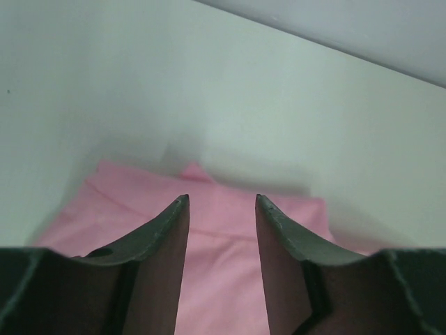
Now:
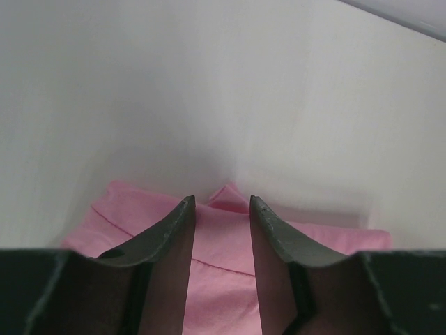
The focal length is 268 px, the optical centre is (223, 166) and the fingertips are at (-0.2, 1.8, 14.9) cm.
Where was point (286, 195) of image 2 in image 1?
[241, 171]
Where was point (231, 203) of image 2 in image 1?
[197, 176]
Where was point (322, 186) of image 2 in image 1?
[269, 164]
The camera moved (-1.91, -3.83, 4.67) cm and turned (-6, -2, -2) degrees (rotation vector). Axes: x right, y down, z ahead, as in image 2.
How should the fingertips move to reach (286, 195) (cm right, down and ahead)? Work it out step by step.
Same point in image 1: (241, 171)
Lens distortion: small
Corrected for the turn = (241, 171) rotated by (6, 2, 2) degrees = (251, 144)
Parallax in y = 144 - 195 = -51 px
Pixels from centre = 144 - 166 = -22 px
Depth = (focal length · move down - pixels from centre · move ahead) / parallax = (268 · (-3.83) - (-22) · 4.67) / (-51) = (-1026.44 - (-102.74)) / (-51) = -923.7 / (-51) = 18.1 cm
Right of the camera = (x - centre x) · depth / focal length = (286 - 223) · 18.1 / 268 = 4.3 cm
Down from the camera = (y - centre y) · depth / focal length = (195 - 166) · 18.1 / 268 = 2.0 cm
Offset = (right, down, depth) - fingertips = (4.3, 2.0, 18.1) - (-0.2, 1.8, 14.9) = (4.5, 0.2, 3.2) cm
Would closing now pinch that exact spot? no
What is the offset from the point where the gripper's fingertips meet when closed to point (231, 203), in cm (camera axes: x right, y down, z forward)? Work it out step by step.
Same point in image 1: (197, 176)
Lens distortion: small
Corrected for the turn = (197, 176) rotated by (6, 2, 2) degrees = (207, 147)
Parallax in y = 147 - 203 = -56 px
Pixels from centre = 147 - 166 = -19 px
Depth = (focal length · move down - pixels from centre · move ahead) / parallax = (268 · (-3.83) - (-19) · 4.67) / (-56) = (-1026.44 - (-88.73)) / (-56) = -937.71 / (-56) = 16.7 cm
Right of the camera = (x - centre x) · depth / focal length = (231 - 223) · 16.7 / 268 = 0.5 cm
Down from the camera = (y - centre y) · depth / focal length = (203 - 166) · 16.7 / 268 = 2.3 cm
Offset = (right, down, depth) - fingertips = (0.5, 2.3, 16.7) - (-0.2, 1.8, 14.9) = (0.7, 0.5, 1.8) cm
Would closing now pinch that exact spot? maybe
